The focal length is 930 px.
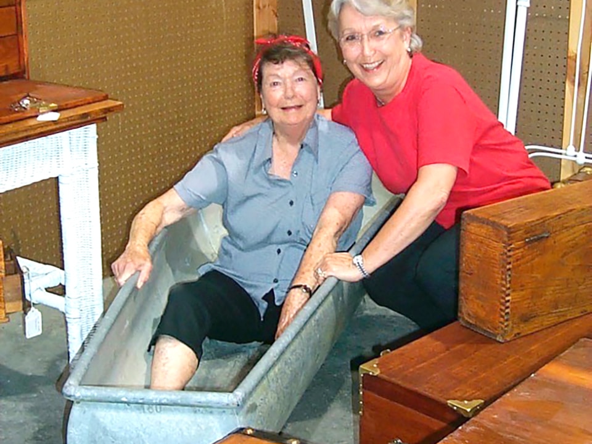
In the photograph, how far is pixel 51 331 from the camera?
2896 mm

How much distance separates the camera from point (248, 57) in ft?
12.1

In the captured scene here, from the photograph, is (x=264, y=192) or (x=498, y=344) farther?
(x=264, y=192)

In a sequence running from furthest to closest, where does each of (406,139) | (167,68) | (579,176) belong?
(167,68), (579,176), (406,139)

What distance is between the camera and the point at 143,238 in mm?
2252

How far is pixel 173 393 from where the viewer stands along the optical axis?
1.68m

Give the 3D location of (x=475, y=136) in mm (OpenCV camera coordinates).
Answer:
(428, -203, 2205)

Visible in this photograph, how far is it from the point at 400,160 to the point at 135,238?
2.23 ft

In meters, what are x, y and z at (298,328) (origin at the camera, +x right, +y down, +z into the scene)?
(0.01, 0.23, 1.99)

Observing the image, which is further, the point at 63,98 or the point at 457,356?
the point at 63,98

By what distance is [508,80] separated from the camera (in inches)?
115

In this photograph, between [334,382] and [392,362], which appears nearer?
[392,362]

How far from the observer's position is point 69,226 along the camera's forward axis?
2.34 metres

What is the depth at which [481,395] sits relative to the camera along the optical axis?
157 centimetres

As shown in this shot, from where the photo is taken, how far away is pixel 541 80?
3053mm

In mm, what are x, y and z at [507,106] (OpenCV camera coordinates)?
(671, -367, 2939)

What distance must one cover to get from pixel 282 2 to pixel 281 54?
1.47 meters

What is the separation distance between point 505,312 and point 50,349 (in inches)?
60.8

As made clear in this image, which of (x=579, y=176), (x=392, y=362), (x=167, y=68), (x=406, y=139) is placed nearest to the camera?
(x=392, y=362)

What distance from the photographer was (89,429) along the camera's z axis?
175 centimetres

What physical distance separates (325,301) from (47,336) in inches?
44.2

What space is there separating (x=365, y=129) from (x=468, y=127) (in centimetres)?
31

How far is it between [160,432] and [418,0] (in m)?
2.03
